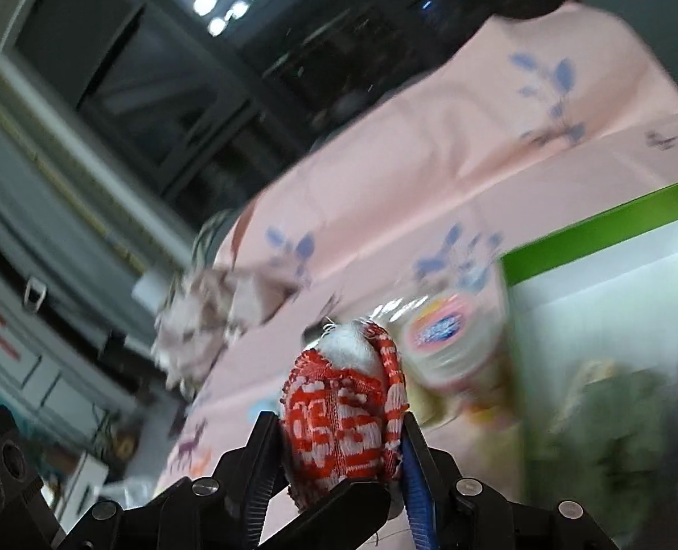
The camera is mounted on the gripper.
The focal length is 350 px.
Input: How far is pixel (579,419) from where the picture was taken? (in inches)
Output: That's 5.8 inches.
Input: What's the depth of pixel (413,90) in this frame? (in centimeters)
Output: That's 57.0 centimeters.
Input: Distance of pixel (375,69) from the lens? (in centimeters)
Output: About 110.4 centimeters from the camera.
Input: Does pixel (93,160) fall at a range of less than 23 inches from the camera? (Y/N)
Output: N
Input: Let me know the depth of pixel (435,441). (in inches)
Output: Close to 10.3 inches.
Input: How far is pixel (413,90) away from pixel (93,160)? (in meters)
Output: Approximately 1.343 meters.
